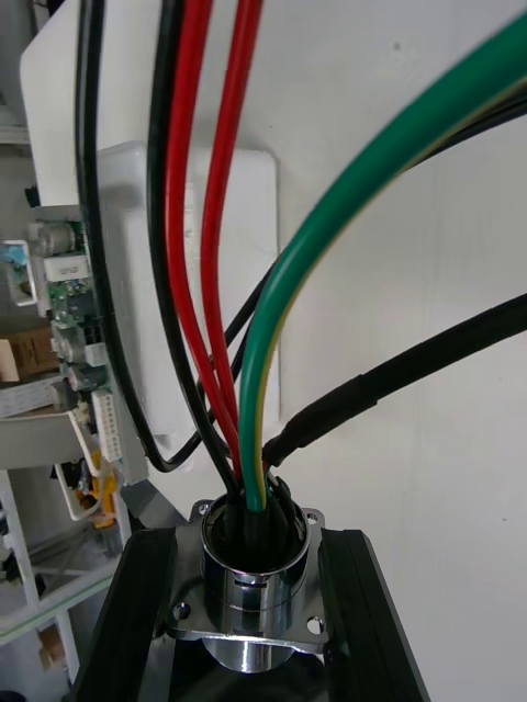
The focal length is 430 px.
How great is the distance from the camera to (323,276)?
0.313 m

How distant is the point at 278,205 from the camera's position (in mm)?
334

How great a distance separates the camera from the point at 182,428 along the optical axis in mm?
336

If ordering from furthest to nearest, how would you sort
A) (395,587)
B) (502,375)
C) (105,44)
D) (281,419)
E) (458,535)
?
(105,44)
(281,419)
(395,587)
(458,535)
(502,375)

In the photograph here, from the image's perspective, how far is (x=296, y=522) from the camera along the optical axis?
3.97 inches

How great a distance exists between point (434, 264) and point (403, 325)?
4.2cm

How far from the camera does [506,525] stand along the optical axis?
0.796 feet

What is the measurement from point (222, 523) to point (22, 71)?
931mm

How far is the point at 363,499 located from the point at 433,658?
0.118m

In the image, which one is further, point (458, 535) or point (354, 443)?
point (354, 443)

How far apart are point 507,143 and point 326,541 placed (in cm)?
20.7

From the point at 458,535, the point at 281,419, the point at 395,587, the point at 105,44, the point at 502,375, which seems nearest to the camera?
the point at 502,375

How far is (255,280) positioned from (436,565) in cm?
24.4

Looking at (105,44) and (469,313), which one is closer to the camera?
(469,313)

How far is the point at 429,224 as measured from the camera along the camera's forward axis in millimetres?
243

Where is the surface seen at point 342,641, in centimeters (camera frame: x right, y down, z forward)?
(1.5, 5.2, 7.6)

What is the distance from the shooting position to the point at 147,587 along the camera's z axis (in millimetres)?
86

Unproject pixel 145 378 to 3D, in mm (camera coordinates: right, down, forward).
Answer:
(-81, 21, 305)

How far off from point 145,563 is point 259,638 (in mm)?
28

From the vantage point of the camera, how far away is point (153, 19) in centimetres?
41.8

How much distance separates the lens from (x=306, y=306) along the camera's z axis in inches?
13.09

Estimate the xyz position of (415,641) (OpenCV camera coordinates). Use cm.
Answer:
(11.5, 21.6, 31.4)
